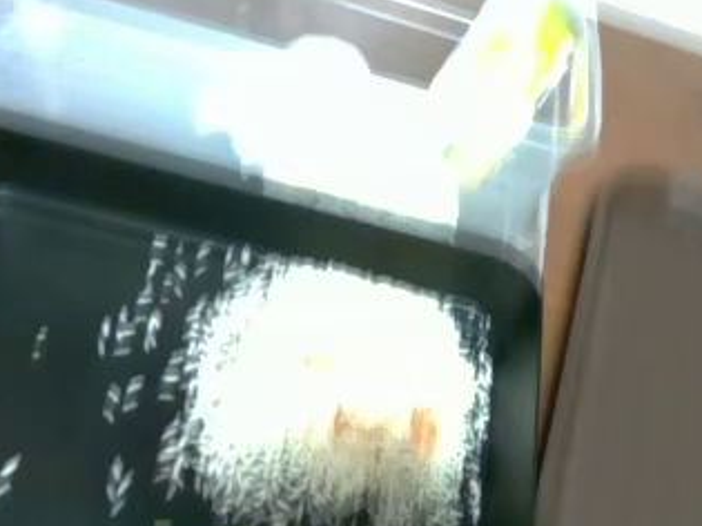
Question: Find the real distance, not the image one, between point x=299, y=373 and point x=313, y=101. No need to be exact.
Answer: 12 cm.

Question: From this vantage point, how far off is point x=96, y=426? No need to be exact.
Answer: 28 cm.

Question: Let me know the depth of point x=313, y=101. No need to be exact.
Answer: 32 cm.

Question: Point x=484, y=337 or point x=201, y=1: which one is farther away from the camera?
Answer: Point x=201, y=1.

Question: How far away from the viewer does point x=549, y=43 sit? No need to be exact.
Answer: 36 cm.

Question: How much distance lies between point x=96, y=426 and point x=201, y=1, point to point? No need to be exact.
Answer: 30 cm.

